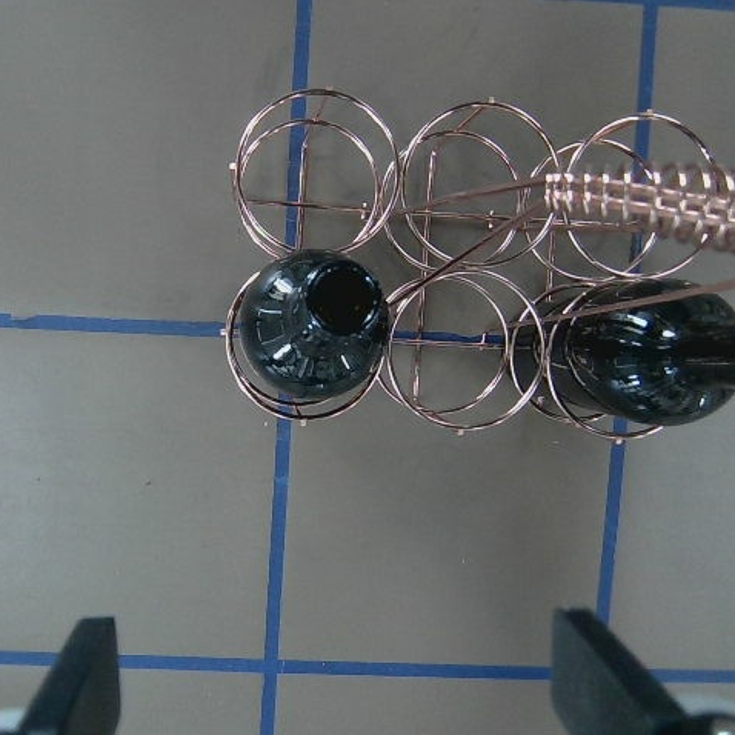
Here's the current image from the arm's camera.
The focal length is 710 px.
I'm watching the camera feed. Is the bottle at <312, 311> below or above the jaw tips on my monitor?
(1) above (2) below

1

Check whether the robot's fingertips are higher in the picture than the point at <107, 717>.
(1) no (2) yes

2

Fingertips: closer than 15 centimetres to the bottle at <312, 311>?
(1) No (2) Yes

2

